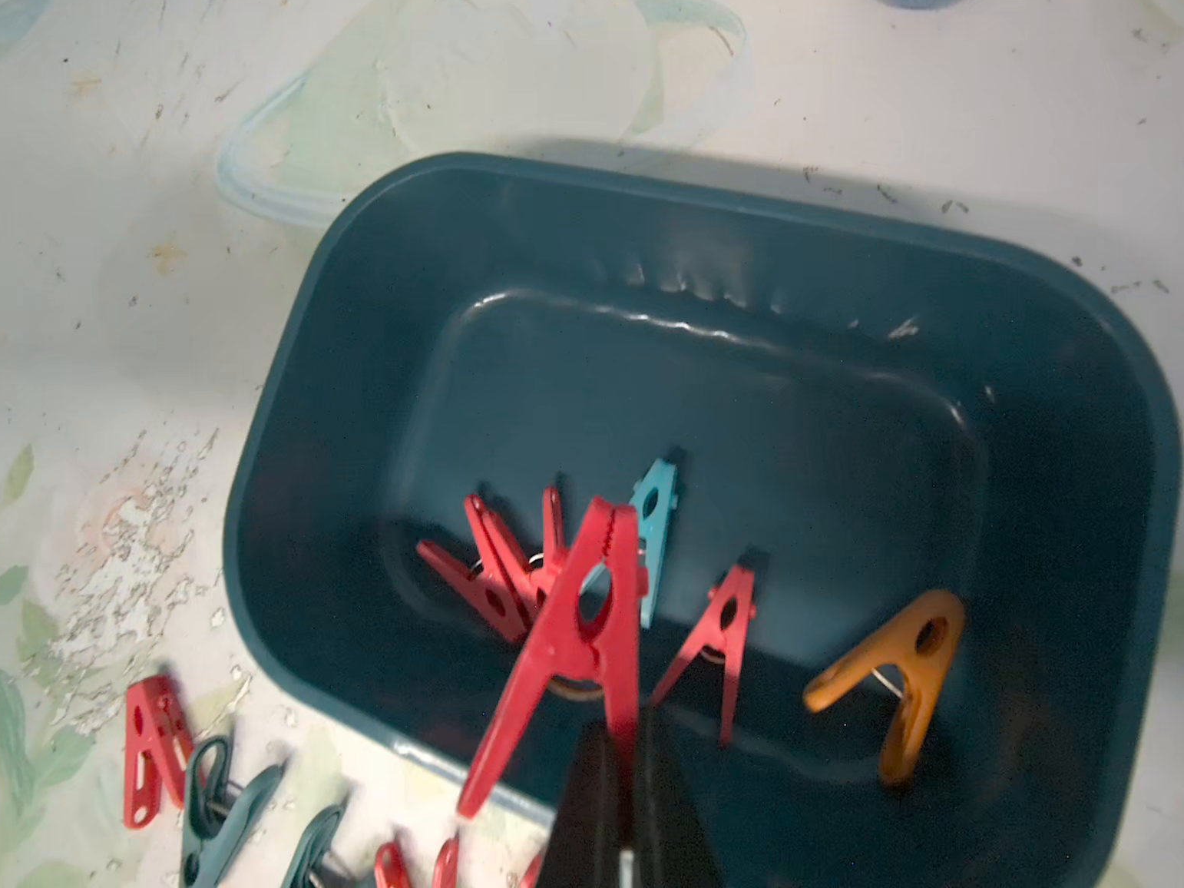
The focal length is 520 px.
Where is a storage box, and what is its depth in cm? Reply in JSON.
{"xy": [284, 445], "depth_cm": 17.5}
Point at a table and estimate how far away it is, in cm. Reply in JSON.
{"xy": [109, 206], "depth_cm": 29.4}
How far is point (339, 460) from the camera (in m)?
0.197
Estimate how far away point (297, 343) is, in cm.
17.0
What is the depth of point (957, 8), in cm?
21.2
